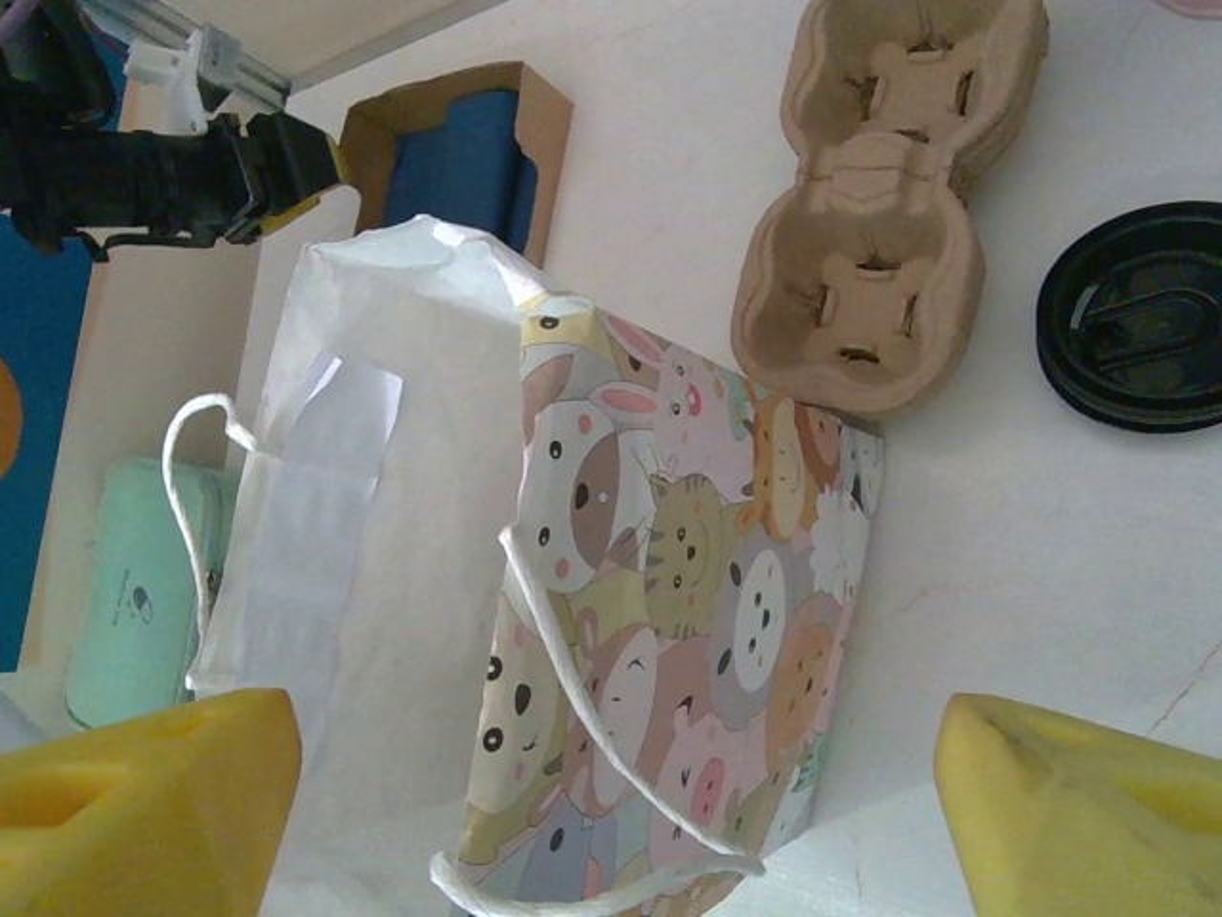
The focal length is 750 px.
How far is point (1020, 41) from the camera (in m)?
0.307
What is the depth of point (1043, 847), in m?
0.073
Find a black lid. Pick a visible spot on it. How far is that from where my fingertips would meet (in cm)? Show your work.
Where the fingertips would meet: pixel (618, 727), depth ~ 9.4 cm
Black lid: pixel (1131, 300), depth ~ 31.2 cm
Ahead = object depth - fingertip depth = 31.2 - 9.4 = 21.8 cm
Right of the fingertips ~ 21.9 cm
Down from the fingertips ~ -10.0 cm
Total distance = sqrt(ahead**2 + right**2 + down**2) = sqrt(21.8**2 + 21.9**2 + (-10.0)**2) = 32.5 cm
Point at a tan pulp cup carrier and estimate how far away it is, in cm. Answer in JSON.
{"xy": [905, 90], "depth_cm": 37.2}
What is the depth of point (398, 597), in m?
0.302
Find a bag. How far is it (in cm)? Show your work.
Location: (367, 600)
Opposite edges: (228, 566), (860, 566)
Span in pixels = 860 - 228 = 632 px
Actual span ~ 26.3 cm
Depth = focal length * actual span / span in pixels = 750 * 26.3 / 632 = 31.2 cm
